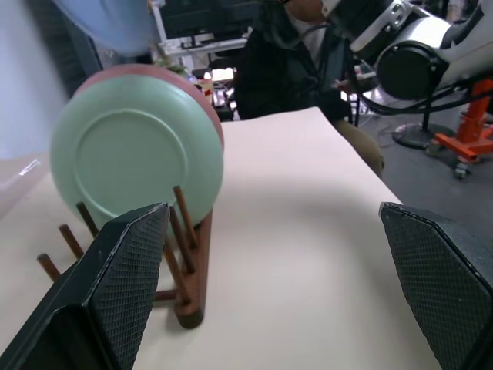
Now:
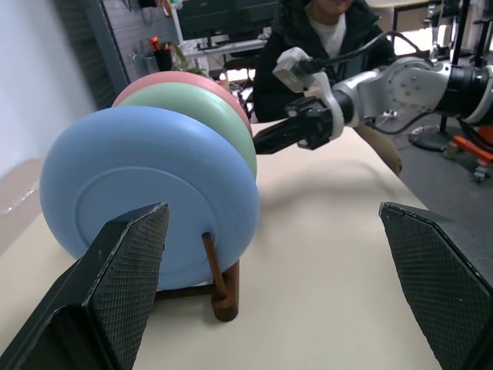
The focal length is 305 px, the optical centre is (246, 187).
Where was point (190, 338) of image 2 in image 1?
[151, 347]
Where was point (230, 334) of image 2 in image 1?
[194, 341]
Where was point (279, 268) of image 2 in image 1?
[249, 270]
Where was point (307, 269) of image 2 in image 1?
[279, 270]
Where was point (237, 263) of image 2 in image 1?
[206, 264]
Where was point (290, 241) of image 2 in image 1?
[262, 241]
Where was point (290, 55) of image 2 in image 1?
moved
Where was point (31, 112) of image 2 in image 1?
out of view
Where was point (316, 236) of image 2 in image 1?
[290, 235]
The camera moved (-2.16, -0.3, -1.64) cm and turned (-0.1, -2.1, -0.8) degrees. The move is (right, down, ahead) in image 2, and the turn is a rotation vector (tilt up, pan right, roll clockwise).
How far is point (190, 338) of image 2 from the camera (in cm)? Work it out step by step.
Same point in image 1: (151, 347)
Lens distortion: small
Without the rotation = (151, 347) rotated by (0.1, 2.1, 0.8) degrees = (161, 343)
Parallax in x = 161 − 190 = -29 px
Pixels from centre = 161 − 246 = -85 px
Depth = (focal length × move right − pixels from centre × move ahead) / parallax = (305 × (-2.16) − (-85) × (-1.64)) / (-29) = (-658.8 − 139.4) / (-29) = -798.2 / (-29) = 27.5 cm
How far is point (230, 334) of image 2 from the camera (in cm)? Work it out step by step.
Same point in image 1: (194, 341)
Lens distortion: small
Without the rotation = (194, 341) rotated by (0.1, 2.1, 0.8) degrees = (203, 339)
Parallax in x = 203 − 230 = -27 px
Pixels from centre = 203 − 246 = -43 px
Depth = (focal length × move right − pixels from centre × move ahead) / parallax = (305 × (-2.16) − (-43) × (-1.64)) / (-27) = (-658.8 − 70.52) / (-27) = -729.32 / (-27) = 27.0 cm
